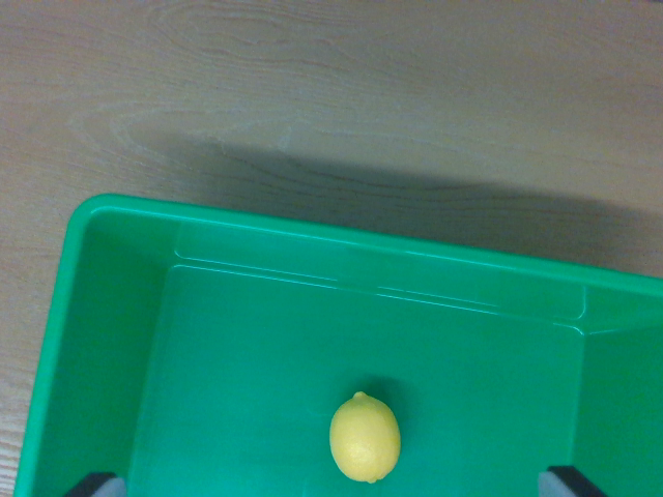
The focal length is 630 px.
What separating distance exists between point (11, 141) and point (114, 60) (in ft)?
0.359

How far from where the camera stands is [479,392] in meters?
0.513

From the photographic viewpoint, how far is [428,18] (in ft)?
1.789

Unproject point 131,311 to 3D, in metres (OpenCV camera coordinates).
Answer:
(-0.153, 0.041, 0.475)

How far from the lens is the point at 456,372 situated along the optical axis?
514 millimetres

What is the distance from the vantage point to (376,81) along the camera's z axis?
0.540 meters

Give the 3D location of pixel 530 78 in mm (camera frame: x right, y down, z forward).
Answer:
(165, -150, 539)

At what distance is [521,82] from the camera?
53.9 cm

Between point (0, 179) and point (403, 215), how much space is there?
338 millimetres

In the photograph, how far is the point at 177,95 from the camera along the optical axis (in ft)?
1.772

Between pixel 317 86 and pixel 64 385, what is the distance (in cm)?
30.6

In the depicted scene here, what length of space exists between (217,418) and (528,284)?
26.6cm

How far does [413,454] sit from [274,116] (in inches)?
11.86

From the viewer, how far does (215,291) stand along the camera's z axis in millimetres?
521

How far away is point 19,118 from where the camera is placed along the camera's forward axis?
21.22 inches

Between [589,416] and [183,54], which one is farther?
[183,54]

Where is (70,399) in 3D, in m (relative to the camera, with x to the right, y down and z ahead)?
(-0.172, 0.093, 0.415)

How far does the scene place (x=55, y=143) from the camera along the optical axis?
0.537 m

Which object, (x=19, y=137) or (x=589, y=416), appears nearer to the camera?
(x=589, y=416)

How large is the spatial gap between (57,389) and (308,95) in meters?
0.301
